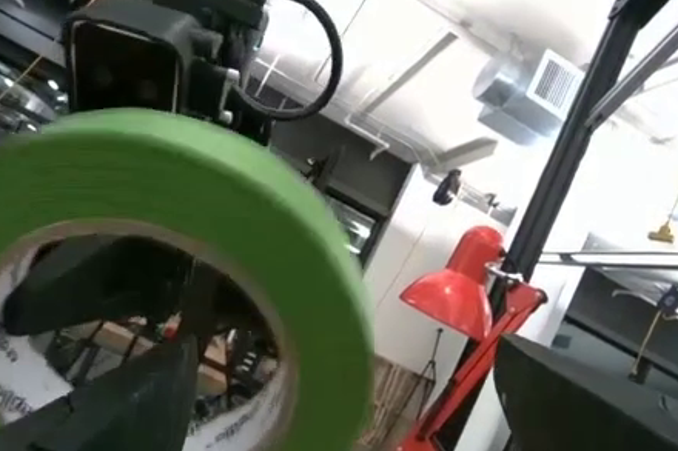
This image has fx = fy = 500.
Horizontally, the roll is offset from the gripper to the left.
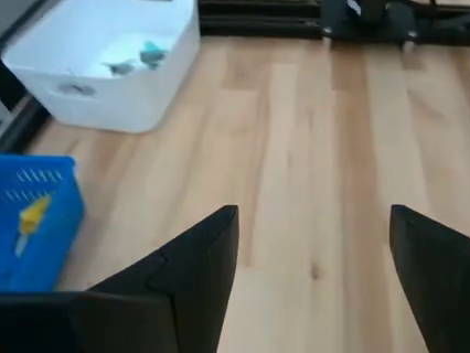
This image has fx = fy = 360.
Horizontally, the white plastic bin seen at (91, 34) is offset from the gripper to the left.
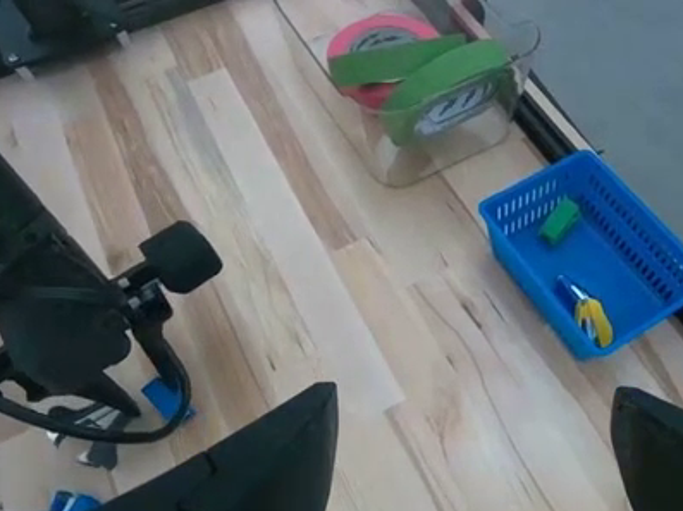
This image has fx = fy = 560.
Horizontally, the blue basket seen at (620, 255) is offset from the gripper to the right.
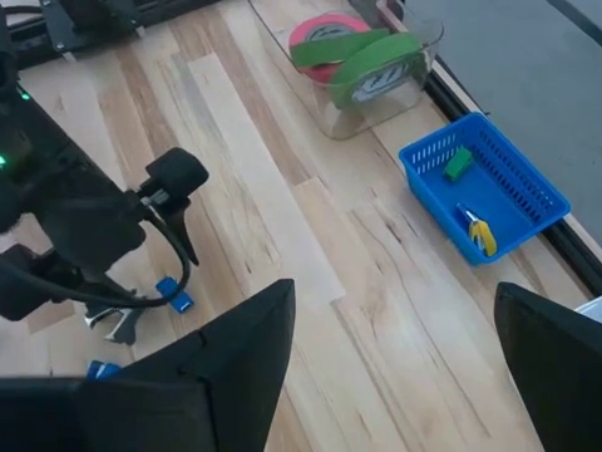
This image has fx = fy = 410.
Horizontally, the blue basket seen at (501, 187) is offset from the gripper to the right.
